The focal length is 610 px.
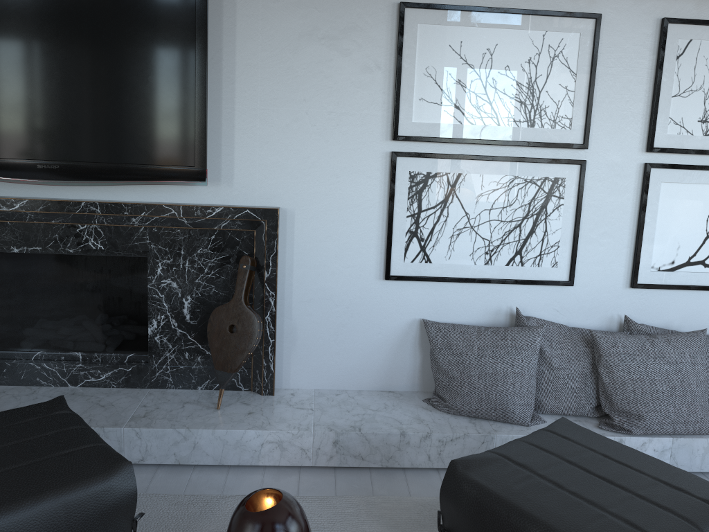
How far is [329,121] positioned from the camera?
7.93 feet

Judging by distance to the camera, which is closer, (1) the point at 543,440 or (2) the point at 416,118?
(1) the point at 543,440

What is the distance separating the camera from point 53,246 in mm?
2403

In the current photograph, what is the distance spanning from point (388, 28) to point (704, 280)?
1.68 m

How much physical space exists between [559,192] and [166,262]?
1604 millimetres

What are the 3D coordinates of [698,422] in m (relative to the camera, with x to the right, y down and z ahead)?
(1.29, 0.68, 2.30)

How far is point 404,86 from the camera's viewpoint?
2395 mm

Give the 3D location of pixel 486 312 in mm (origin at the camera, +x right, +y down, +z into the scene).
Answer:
(553, 299, 2574)

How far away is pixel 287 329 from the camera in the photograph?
2.54 meters

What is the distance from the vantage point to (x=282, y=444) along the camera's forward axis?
2210 mm

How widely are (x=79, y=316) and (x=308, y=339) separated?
93 centimetres

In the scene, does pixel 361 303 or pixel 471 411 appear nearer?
pixel 471 411

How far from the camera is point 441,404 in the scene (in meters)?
2.43

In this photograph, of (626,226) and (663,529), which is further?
(626,226)

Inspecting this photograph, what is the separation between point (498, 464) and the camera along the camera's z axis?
1600 millimetres

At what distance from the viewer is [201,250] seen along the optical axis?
244 centimetres

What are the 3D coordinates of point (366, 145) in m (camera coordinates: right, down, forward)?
(0.05, -0.38, 2.44)

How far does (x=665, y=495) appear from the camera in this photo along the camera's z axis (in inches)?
58.4

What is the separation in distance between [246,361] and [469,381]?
90 cm

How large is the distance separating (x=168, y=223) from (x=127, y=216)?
6.1 inches

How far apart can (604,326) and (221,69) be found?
1897 millimetres

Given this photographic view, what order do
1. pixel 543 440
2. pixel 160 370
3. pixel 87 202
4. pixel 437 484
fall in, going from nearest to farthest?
pixel 543 440 → pixel 437 484 → pixel 87 202 → pixel 160 370

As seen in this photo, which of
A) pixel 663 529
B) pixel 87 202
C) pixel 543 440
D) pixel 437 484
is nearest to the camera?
pixel 663 529
